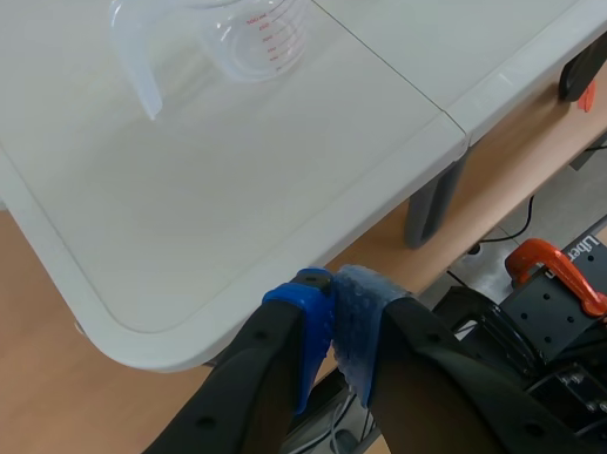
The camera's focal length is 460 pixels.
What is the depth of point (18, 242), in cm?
58.5
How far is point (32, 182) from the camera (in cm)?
34.3
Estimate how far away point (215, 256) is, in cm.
30.5
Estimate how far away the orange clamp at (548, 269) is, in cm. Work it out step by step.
Actual size ≈ 10.0 cm
Edge pixels: (511, 253), (606, 296)
Size in the image = √((606 - 511)² + (296 - 253)²) = 104 px
Depth = focal length × actual size / size in the image = 460 × 10.0 / 104 = 44.2 cm
